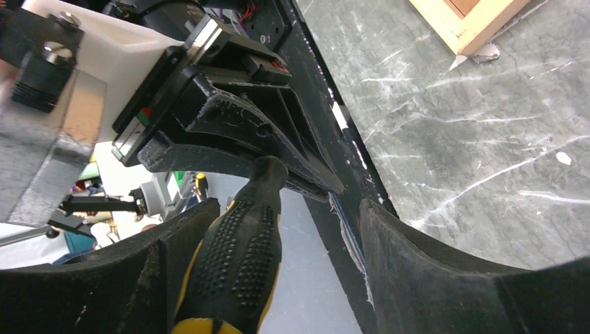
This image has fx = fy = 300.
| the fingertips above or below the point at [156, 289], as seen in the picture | above |
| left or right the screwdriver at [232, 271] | left |
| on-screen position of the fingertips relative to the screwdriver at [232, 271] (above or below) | above |
